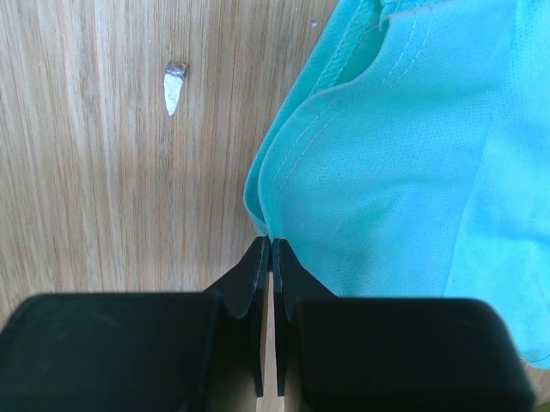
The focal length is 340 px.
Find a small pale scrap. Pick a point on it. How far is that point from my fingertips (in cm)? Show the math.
Where the fingertips would meet: at (269, 246), depth ≈ 14.9 cm
Small pale scrap: at (174, 89), depth ≈ 13.2 cm
Forward = object depth - fingertip depth = 13.2 - 14.9 = -1.7 cm
Right of the fingertips ≈ -3.7 cm
Down from the fingertips ≈ -6.4 cm
Straight-line distance = √(forward² + right² + down²) = √((-1.7)² + (-3.7)² + (-6.4)²) = 7.6 cm
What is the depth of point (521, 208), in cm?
17.8
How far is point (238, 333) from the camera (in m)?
0.046
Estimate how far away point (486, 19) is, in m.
0.126
